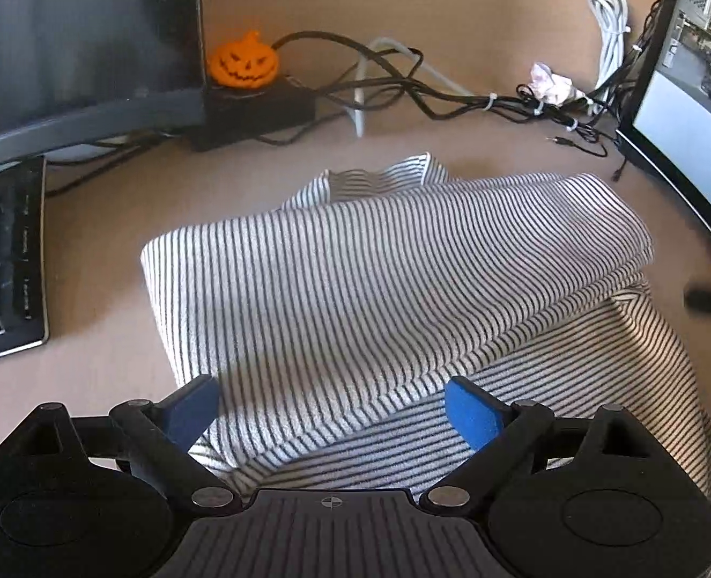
Prompt: What depth does the camera see the point at (626,489) at? No need to be exact.
Response: About 5 cm from the camera.

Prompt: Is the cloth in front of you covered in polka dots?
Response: No, the cloth has thin dark and white stripes.

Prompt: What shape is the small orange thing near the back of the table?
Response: It is shaped like a round jack-o'-lantern pumpkin with a carved face.

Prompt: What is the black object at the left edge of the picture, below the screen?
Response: A keyboard

Prompt: From the camera, how far is the black-and-white striped garment at (382,294)? No need to be exact.
Response: Approximately 18 cm.

Prompt: I want to know how far the point at (34,30) is from the camera. No need to be exact.
Response: Depth: 10 cm.

